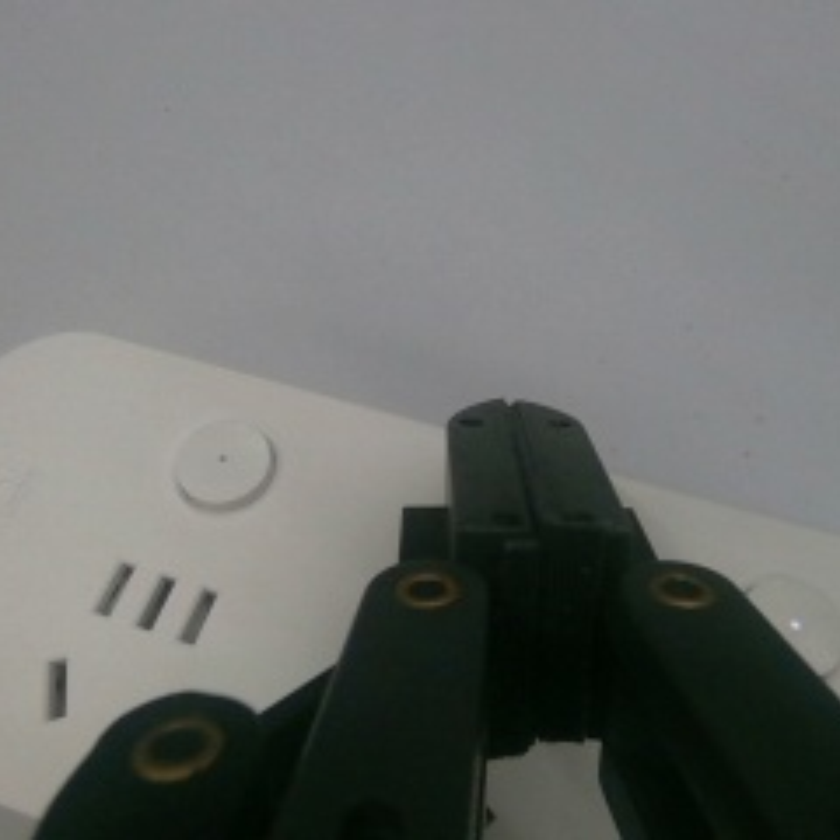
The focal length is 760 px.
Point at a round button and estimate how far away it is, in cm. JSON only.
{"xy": [222, 463], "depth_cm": 11.3}
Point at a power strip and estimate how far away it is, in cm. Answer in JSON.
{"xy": [33, 561], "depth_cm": 10.6}
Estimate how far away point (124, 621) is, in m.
0.102
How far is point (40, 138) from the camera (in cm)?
19.9
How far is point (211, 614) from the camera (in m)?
0.103
